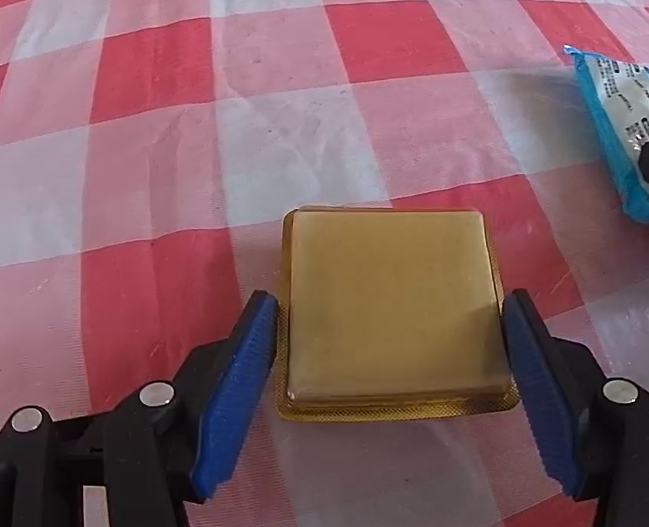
the depth at the point at (89, 359)?
roughly 13.6 cm
Looking at this photo, what's the depth of the point at (171, 220)?
roughly 15.7 cm
How far into the scene is the point at (196, 200), counting from the camera?
roughly 16.0 cm
How far back from the lens is the point at (577, 127)?
roughly 18.1 cm
